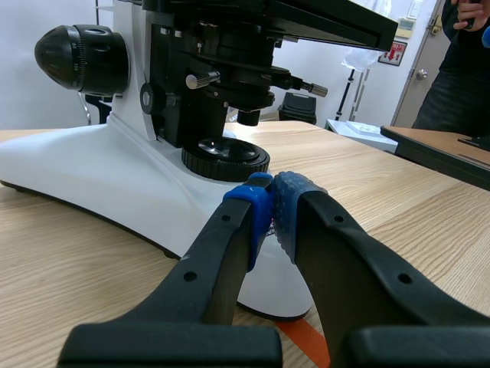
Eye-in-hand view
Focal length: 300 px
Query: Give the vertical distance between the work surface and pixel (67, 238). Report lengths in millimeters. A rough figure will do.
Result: 0 millimeters
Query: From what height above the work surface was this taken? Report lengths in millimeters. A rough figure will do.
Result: 157 millimeters
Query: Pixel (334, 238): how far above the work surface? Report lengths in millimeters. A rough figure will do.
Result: 113 millimeters
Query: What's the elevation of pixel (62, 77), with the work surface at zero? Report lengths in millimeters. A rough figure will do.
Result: 111 millimeters
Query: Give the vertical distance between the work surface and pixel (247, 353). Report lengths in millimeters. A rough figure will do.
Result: 118 millimeters
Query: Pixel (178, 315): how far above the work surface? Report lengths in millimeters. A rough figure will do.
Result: 108 millimeters
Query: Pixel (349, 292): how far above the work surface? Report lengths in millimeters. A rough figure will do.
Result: 105 millimeters
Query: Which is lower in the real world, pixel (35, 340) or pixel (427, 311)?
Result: pixel (35, 340)
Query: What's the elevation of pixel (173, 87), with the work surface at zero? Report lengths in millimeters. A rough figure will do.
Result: 121 millimeters
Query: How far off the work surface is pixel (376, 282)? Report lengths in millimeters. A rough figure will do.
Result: 116 millimeters
